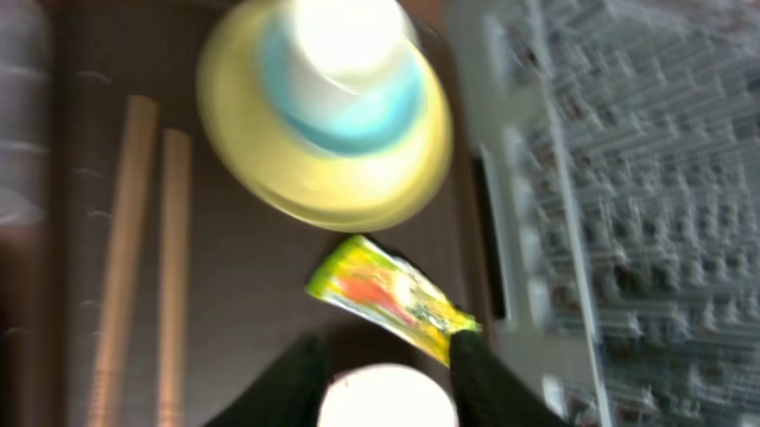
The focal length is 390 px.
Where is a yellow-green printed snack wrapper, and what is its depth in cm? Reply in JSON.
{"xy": [365, 280], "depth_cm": 28.5}
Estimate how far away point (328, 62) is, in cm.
21.2
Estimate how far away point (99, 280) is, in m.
0.221
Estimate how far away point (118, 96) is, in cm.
24.1
